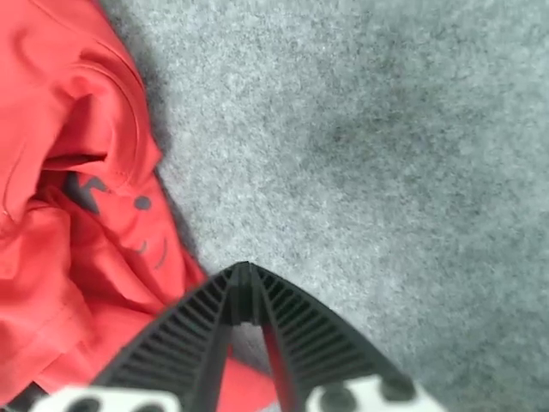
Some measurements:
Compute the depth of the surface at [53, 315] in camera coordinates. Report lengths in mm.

178 millimetres

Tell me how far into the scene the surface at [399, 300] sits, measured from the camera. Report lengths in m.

0.203 metres

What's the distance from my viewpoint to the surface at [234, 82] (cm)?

21.4 centimetres

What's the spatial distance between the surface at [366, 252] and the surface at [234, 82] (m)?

0.117 metres

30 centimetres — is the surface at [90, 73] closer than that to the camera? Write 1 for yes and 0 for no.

1

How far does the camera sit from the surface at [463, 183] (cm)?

19.7 centimetres

